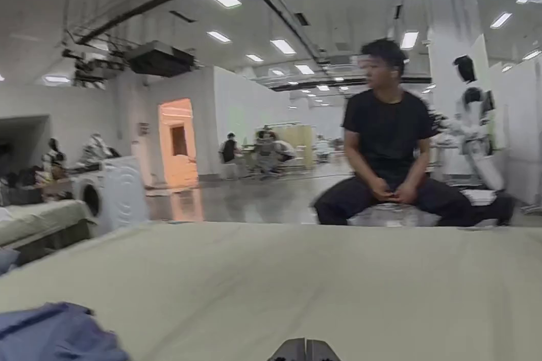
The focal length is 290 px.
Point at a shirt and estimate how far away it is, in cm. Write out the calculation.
Location: (389, 130)
Endpoints: (346, 105), (415, 148)
Span in pixels = sqrt((415 - 346)^2 + (148 - 105)^2) = 81 px
True span ≈ 42.7 cm
Depth = focal length * true span / span in pixels = 290 * 42.7 / 81 = 152.9 cm
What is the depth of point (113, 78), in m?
5.862
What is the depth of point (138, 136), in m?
6.702
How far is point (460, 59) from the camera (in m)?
2.049
